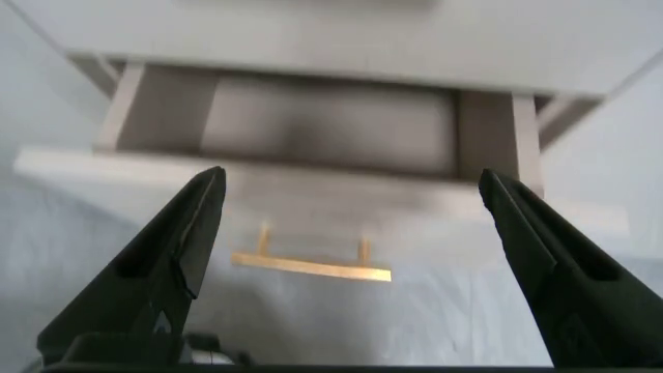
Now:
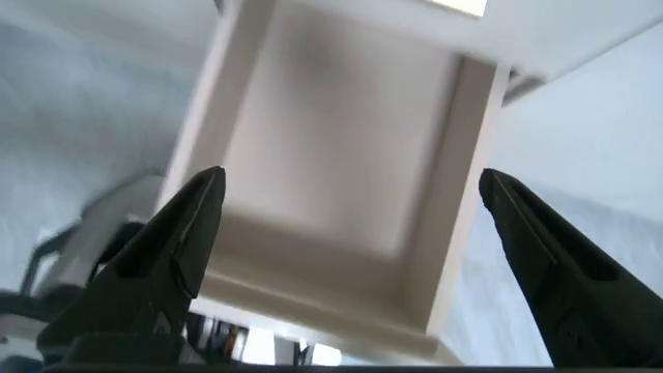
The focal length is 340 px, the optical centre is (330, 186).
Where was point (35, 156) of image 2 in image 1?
out of view
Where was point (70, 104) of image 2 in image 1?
[18, 259]
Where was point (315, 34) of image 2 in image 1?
[266, 126]
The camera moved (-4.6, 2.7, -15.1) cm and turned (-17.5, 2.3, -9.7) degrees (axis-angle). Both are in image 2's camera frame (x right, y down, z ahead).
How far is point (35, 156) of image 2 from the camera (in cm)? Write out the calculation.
Same point in image 1: out of view, so can't triangulate
Estimated depth ≈ 84.3 cm
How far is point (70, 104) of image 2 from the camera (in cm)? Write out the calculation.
Same point in image 1: (18, 259)
Lens distortion: small
Without the rotation = (18, 259) rotated by (17.5, -2.3, 9.7) degrees = (-9, 98)
Shift in x = -9 - 70 = -79 px
Pixels from centre = -9 - 330 = -339 px
Depth = (focal length * move right - pixels from centre * move ahead) / shift = (340 * (-4.6) - (-339) * (-15.1)) / (-79) = (-1564 - 5118.9) / (-79) = -6682.9 / (-79) = 84.6 cm
